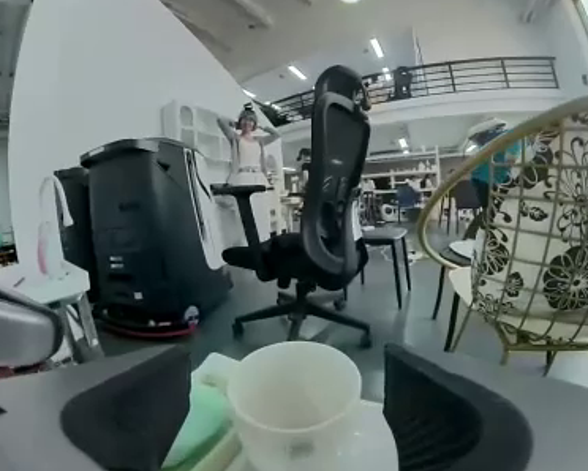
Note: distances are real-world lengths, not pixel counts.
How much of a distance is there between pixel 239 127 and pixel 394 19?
199.84 inches

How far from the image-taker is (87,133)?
1538 mm

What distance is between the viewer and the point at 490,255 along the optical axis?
0.24 metres

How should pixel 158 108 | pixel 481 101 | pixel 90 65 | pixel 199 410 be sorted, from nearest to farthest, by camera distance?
pixel 199 410 → pixel 90 65 → pixel 158 108 → pixel 481 101

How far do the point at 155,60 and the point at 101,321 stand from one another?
2757 millimetres

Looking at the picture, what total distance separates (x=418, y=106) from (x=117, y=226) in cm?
582.5

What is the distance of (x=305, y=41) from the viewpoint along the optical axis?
4.96m

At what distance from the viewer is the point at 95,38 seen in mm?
1423

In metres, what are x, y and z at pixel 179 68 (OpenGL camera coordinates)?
(-1.430, 2.104, -2.427)

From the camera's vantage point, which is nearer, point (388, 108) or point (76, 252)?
point (76, 252)

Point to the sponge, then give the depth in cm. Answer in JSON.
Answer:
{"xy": [195, 435], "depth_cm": 14.8}

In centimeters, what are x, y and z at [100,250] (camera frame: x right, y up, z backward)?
(-105.4, -8.9, -107.5)

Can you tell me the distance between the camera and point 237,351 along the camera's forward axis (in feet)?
3.31

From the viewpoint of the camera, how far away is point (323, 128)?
2.308 feet

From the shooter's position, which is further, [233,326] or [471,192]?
[471,192]

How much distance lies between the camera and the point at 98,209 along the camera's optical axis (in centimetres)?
104.4

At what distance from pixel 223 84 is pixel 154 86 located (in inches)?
50.98

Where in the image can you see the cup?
(291,406)

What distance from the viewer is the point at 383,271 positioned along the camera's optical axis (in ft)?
6.60
